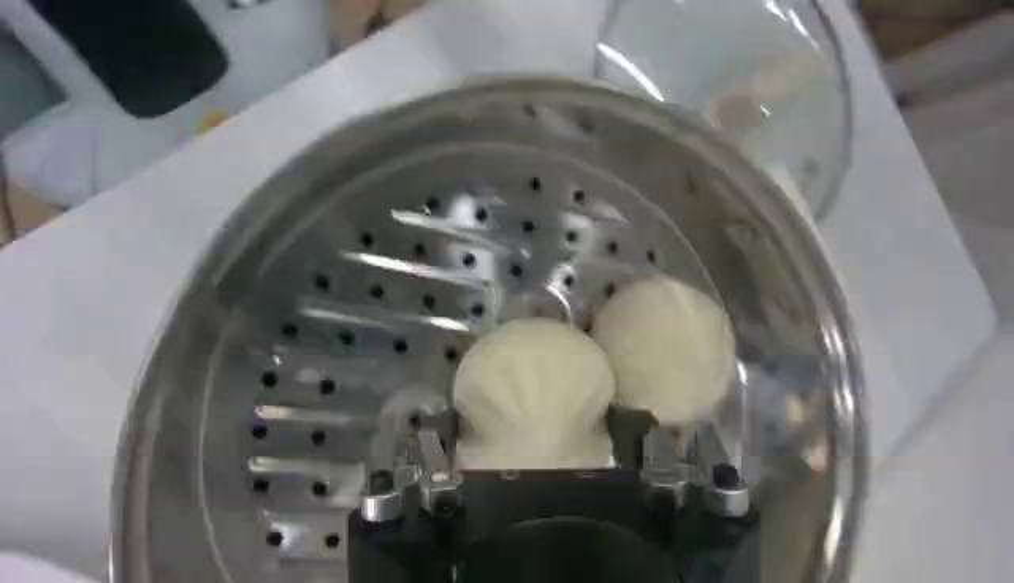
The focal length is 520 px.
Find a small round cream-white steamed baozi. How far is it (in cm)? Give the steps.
Location: (663, 330)
Endpoints: (641, 280), (696, 418)
Size in the image = sqrt((696 - 641)^2 + (418 - 280)^2) = 149 px
Actual size: about 7.0 cm
Depth = focal length * actual size / size in the image = 520 * 7.0 / 149 = 24.4 cm
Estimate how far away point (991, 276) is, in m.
0.66
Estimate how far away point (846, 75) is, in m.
0.54
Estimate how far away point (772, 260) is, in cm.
23.8
